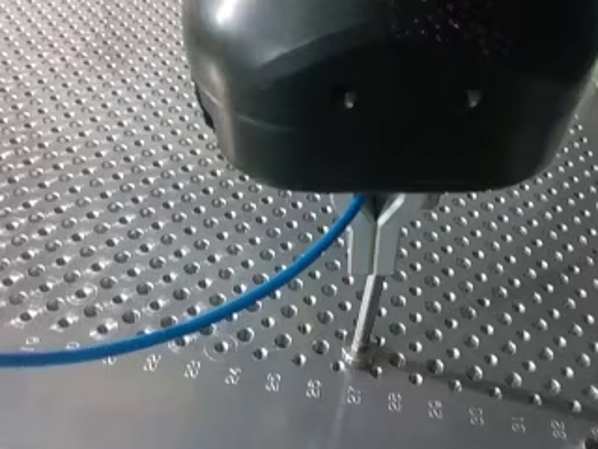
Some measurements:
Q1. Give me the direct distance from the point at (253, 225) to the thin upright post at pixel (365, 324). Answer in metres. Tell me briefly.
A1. It's about 0.116 m.

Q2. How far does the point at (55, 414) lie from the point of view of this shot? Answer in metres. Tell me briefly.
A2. Close to 0.257 m.

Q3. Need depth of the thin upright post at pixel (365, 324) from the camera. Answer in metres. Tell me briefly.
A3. Estimated at 0.273 m.

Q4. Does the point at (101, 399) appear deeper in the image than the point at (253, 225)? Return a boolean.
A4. false

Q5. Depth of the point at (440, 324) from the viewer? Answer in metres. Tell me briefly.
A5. 0.310 m or so.

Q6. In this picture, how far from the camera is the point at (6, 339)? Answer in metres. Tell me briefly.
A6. It's roughly 0.285 m from the lens.

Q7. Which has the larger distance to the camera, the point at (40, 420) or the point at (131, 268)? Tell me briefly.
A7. Farther: the point at (131, 268)

